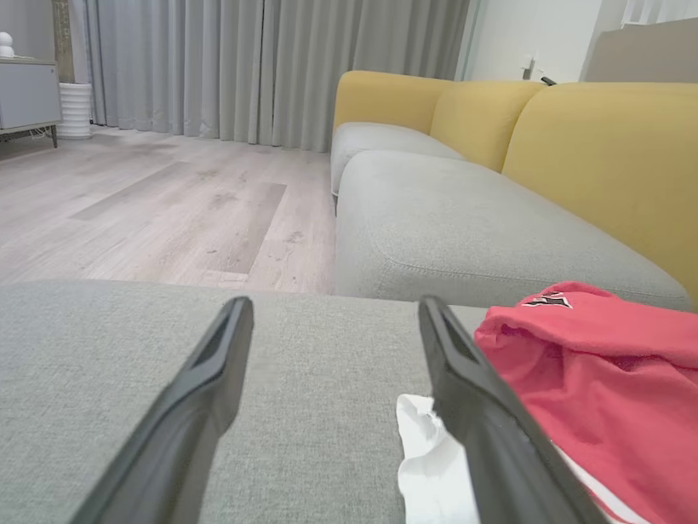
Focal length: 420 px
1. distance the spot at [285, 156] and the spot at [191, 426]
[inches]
127.6 inches
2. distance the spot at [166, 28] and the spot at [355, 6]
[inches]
58.2 inches
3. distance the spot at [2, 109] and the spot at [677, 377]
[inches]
106.9 inches
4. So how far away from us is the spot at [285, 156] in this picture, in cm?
316.8 centimeters
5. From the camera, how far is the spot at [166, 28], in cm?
319.5 centimeters
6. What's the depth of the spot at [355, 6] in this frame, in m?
3.225 meters
